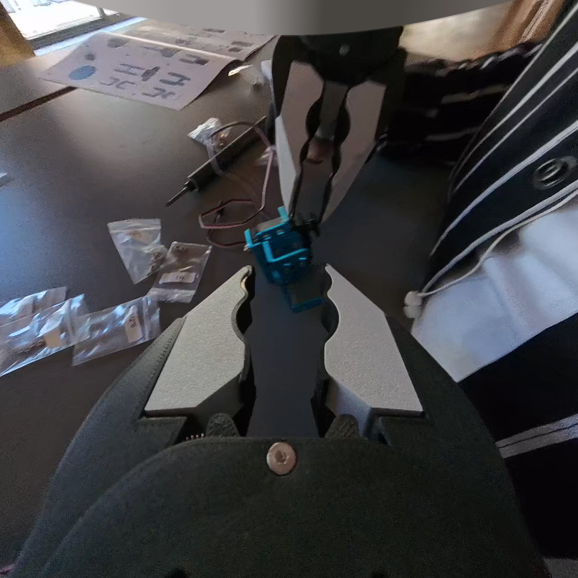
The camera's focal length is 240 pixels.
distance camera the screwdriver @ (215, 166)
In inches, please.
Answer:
10.9 inches.
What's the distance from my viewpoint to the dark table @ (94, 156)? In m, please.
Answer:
0.299 meters.
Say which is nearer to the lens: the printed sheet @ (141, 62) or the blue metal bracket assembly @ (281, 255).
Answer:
The blue metal bracket assembly.
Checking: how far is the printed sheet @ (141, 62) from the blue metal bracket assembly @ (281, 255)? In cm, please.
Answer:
51.7 centimeters.
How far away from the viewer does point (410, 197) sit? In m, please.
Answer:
0.271 meters.
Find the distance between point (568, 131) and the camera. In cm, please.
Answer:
10.9 centimeters.
